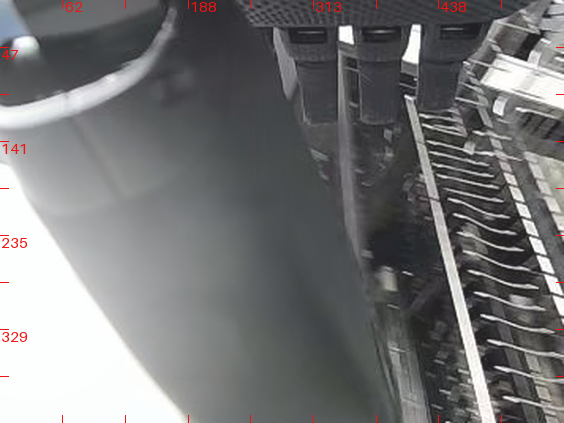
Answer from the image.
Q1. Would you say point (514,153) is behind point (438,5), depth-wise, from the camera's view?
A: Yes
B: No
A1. A

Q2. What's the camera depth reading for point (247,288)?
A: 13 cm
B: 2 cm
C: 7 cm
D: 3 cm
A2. C

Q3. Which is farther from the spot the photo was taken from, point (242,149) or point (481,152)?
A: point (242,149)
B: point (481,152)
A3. B

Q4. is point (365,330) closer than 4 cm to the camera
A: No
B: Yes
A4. A

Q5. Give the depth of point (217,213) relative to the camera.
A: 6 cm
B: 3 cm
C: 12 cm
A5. A

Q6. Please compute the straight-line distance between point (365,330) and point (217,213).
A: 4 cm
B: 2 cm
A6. A

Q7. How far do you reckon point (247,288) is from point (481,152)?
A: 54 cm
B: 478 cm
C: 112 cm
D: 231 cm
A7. A

